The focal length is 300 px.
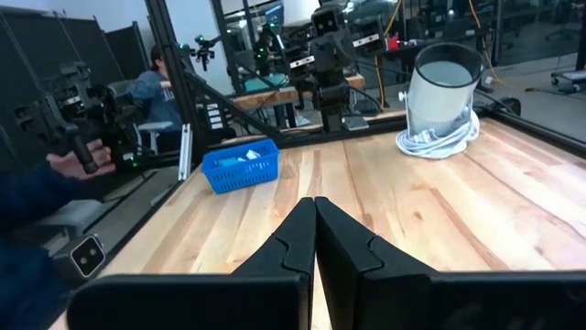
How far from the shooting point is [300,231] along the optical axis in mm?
77

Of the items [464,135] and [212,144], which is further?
[212,144]

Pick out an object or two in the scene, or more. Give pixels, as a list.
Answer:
- clear round cup (441, 91)

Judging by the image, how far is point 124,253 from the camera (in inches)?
17.64

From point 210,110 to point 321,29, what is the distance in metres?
0.414

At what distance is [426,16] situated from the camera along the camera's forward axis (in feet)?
14.292

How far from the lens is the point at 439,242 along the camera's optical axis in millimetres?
350

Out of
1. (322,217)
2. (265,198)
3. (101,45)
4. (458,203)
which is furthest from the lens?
(101,45)

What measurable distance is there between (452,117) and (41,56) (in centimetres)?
314.6

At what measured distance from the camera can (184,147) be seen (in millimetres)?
742

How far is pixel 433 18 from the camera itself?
4.355 m

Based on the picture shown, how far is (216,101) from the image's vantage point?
0.740 metres

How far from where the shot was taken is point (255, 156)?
63.5 centimetres

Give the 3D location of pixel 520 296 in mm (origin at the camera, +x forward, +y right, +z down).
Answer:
(35, 27, 16)

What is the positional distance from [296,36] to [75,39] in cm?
320.8

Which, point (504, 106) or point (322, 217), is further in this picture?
point (504, 106)

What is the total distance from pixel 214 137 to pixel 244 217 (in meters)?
0.406

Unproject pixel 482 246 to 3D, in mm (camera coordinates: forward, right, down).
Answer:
(331, 214, 94)
